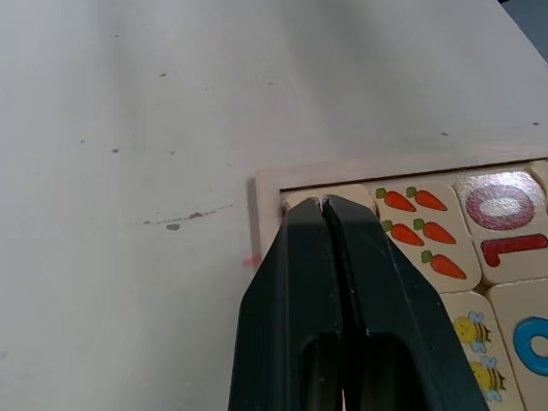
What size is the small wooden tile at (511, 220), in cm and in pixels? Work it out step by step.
True size ≈ 3.5 cm
Opposite edges: (497, 173), (530, 278)
Apparent size = sqrt((530 - 497)^2 + (278 - 173)^2) = 110 px
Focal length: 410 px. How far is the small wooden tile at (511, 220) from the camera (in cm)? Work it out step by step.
Depth = focal length * true size / apparent size = 410 * 3.5 / 110 = 13.0 cm
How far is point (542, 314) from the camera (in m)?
0.113
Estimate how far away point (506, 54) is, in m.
0.167
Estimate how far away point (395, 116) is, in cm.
15.3
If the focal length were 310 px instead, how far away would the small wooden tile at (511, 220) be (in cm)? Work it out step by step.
Depth = focal length * true size / apparent size = 310 * 3.5 / 110 = 9.9 cm
